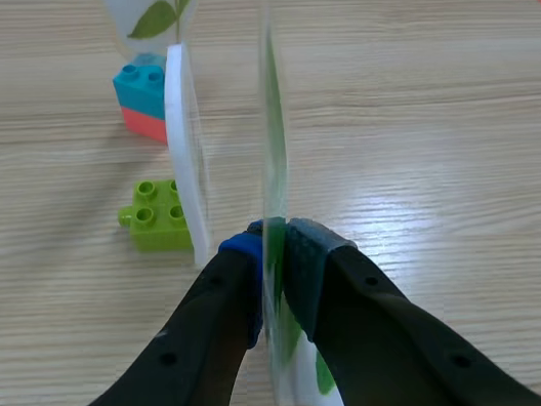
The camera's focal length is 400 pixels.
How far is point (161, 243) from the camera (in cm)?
20.2
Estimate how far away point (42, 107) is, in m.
0.265
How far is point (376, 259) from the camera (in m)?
0.208
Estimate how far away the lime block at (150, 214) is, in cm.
20.0
